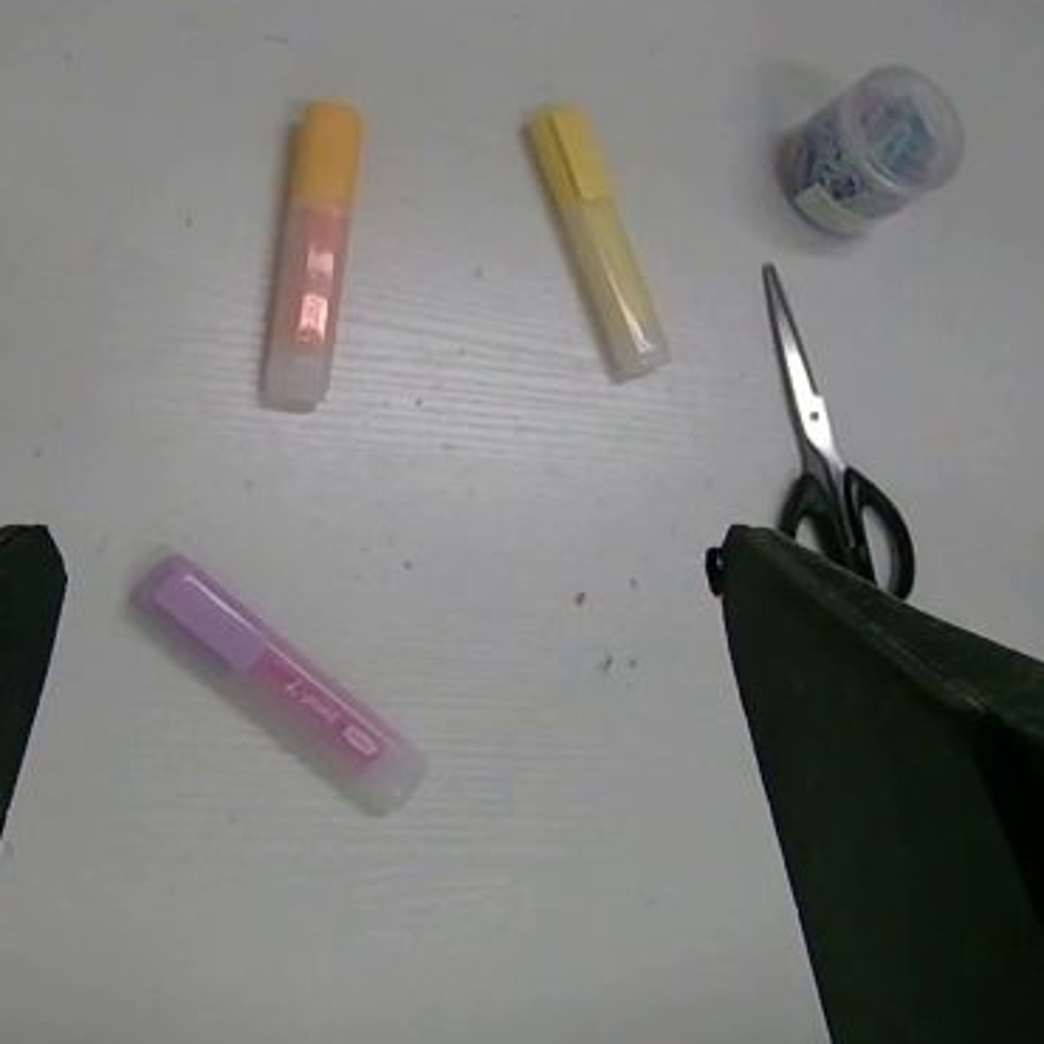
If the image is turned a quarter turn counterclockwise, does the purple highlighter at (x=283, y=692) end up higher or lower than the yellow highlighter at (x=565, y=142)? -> lower
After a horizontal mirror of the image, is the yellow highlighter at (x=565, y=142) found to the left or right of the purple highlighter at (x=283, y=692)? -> left
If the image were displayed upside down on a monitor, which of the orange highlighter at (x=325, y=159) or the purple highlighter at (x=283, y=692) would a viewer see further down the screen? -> the orange highlighter
